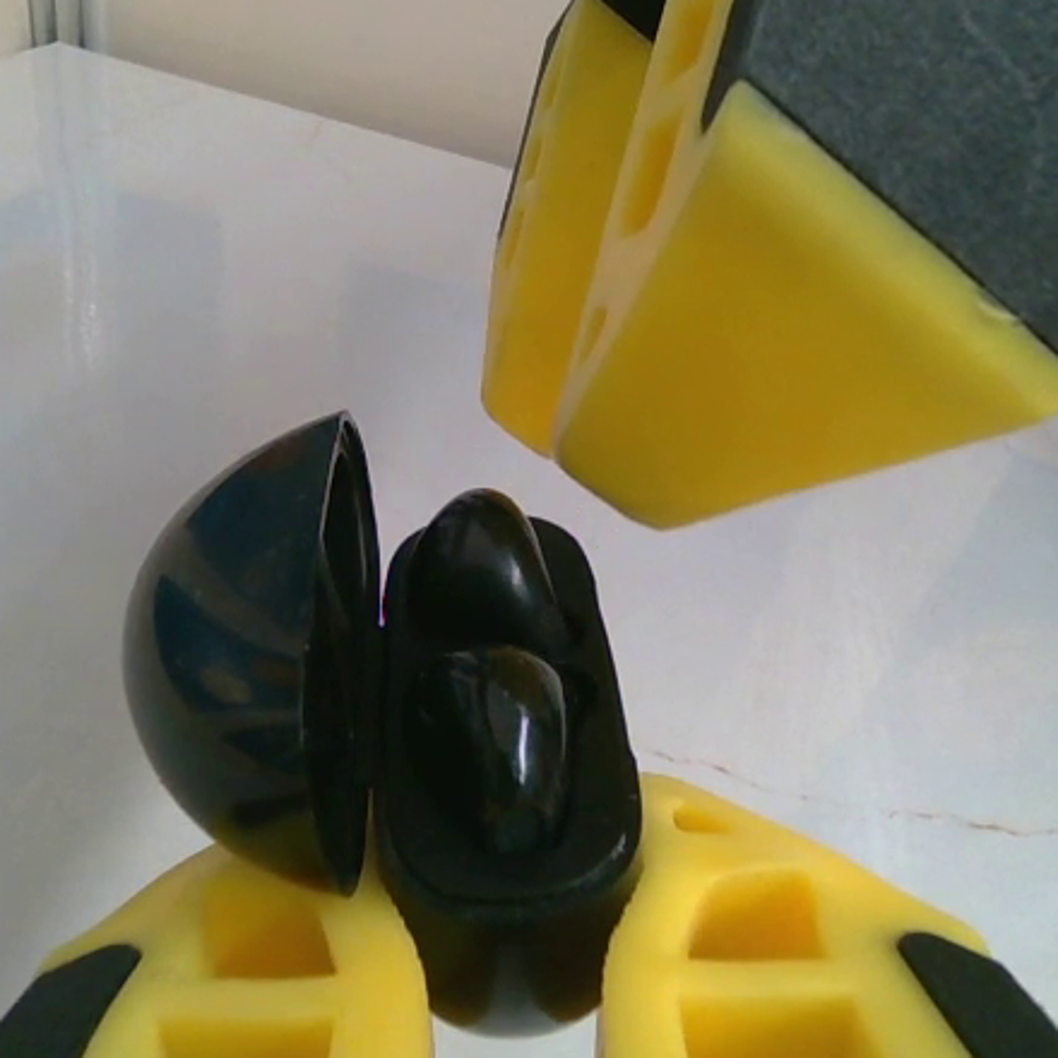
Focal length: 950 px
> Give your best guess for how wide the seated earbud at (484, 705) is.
0.5 in
